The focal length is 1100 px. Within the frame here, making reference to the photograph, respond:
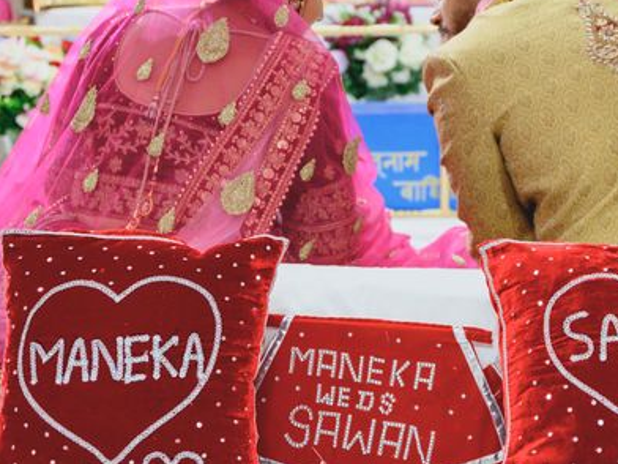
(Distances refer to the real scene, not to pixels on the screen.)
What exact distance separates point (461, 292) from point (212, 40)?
690mm

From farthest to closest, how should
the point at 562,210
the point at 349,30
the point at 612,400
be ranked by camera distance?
the point at 349,30
the point at 562,210
the point at 612,400

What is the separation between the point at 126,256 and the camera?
1.57 meters

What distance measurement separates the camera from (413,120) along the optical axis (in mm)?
4019

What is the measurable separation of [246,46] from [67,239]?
2.18ft

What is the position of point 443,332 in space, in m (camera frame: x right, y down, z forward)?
(0.21, 0.16, 1.71)

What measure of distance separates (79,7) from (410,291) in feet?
16.3

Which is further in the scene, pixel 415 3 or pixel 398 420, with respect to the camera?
pixel 415 3

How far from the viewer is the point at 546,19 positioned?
1848 mm

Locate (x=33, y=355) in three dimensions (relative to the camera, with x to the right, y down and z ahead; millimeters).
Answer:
(-373, 168, 1530)

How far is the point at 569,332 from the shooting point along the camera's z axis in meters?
1.45

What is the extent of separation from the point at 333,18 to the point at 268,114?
2.36 m

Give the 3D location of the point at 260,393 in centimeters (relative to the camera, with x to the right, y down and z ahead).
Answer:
(-7, 24, 167)

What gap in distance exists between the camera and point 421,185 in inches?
161

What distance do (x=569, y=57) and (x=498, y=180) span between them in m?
0.24

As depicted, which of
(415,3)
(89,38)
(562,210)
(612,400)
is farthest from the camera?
(415,3)

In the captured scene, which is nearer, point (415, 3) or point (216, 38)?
point (216, 38)

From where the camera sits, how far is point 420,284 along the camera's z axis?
188cm

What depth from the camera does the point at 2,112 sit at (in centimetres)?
424

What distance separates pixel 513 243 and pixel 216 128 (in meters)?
0.72

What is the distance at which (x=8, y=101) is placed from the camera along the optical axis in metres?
4.22

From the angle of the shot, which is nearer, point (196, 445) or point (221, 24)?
point (196, 445)

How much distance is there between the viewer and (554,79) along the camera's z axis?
1.80 m
